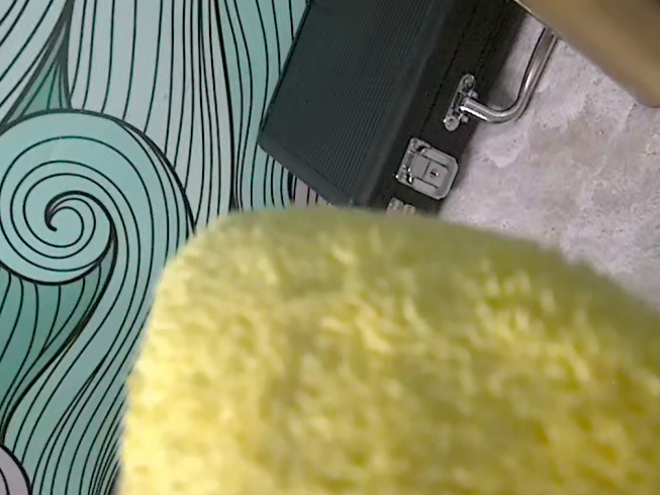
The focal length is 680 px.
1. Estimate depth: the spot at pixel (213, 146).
That's 0.63 metres.
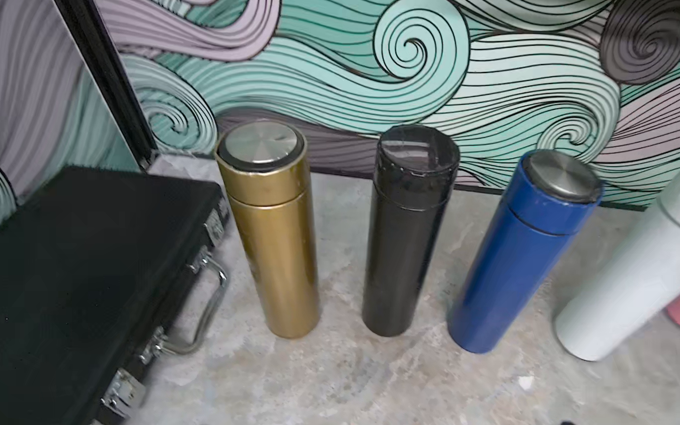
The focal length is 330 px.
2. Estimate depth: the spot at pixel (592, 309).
That's 0.32 metres.
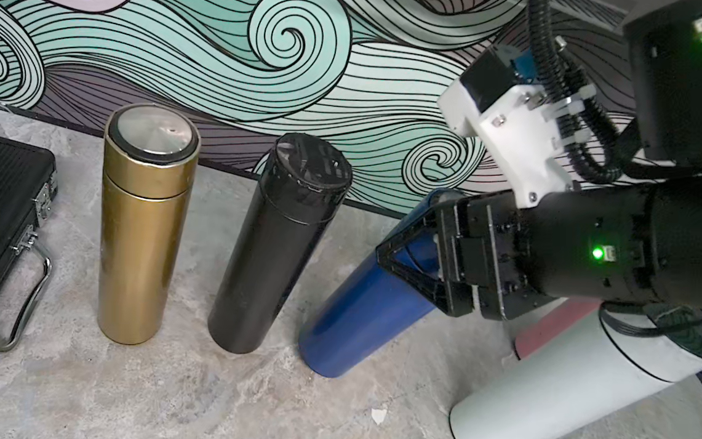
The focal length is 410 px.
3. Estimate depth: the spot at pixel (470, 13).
That's 0.56 metres.
